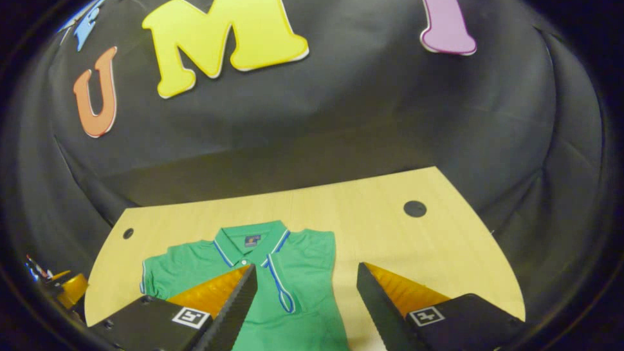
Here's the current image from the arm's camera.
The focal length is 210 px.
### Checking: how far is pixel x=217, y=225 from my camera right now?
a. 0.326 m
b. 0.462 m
b

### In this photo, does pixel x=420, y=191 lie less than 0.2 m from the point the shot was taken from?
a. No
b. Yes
a

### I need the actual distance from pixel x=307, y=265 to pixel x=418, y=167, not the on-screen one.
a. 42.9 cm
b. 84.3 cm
a

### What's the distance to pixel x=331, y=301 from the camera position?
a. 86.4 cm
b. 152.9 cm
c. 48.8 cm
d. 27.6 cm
d

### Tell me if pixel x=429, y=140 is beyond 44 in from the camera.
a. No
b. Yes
a

